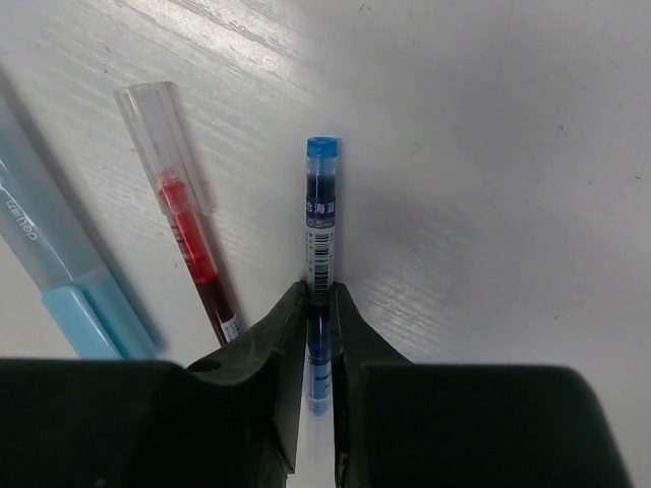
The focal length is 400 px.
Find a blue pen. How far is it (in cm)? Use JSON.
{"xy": [84, 300], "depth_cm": 13.6}
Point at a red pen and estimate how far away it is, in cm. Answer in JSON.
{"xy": [148, 106], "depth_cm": 12.0}
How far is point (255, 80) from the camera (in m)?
0.12
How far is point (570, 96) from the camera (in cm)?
12.1
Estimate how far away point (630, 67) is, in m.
0.12
